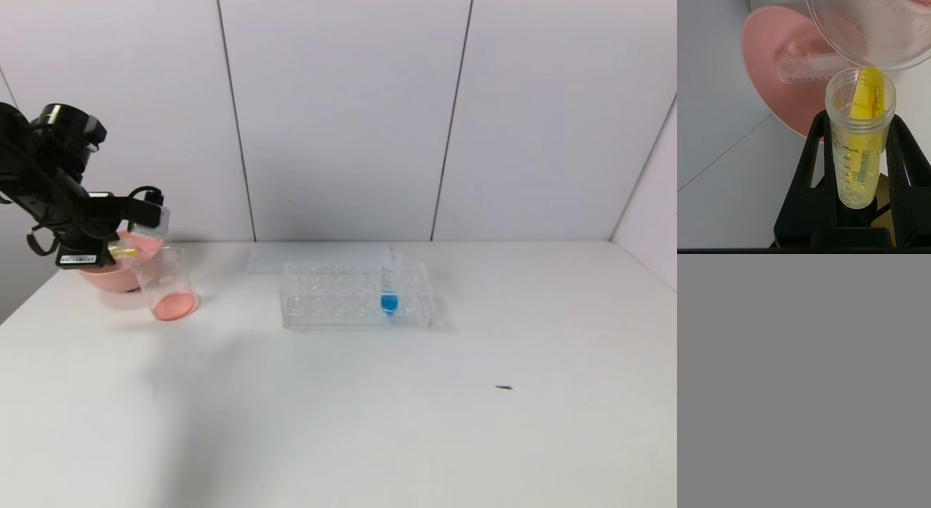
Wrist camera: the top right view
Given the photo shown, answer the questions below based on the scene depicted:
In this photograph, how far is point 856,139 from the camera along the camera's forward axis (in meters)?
0.108

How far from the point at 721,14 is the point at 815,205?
0.938 feet

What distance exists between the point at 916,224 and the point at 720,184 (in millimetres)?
412

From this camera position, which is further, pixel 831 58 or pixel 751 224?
pixel 751 224

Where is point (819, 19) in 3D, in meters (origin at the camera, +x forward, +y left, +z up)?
(0.126, -0.009, 0.060)

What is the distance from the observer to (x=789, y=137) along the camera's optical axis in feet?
1.786

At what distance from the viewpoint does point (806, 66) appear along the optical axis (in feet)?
0.820

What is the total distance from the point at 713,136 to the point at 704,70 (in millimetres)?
105

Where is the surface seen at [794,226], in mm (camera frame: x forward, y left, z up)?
(69, 3, -29)

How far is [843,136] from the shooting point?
0.363ft

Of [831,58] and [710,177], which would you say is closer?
[831,58]

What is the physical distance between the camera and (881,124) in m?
0.102

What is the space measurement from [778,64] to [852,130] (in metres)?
0.196

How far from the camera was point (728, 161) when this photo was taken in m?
0.417

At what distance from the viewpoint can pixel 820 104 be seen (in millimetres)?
293

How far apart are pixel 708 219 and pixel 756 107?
0.724ft

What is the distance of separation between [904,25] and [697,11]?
0.722ft

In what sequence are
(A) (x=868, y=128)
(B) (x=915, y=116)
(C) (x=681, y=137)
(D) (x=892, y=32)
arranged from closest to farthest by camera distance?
(A) (x=868, y=128) < (D) (x=892, y=32) < (B) (x=915, y=116) < (C) (x=681, y=137)

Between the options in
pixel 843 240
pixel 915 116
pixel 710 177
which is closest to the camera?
pixel 843 240

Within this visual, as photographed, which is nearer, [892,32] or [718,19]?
[892,32]

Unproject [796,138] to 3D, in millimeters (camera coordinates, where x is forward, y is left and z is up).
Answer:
(576, 14, -29)

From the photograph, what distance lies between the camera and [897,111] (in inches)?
10.30

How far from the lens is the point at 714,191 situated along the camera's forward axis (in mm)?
424
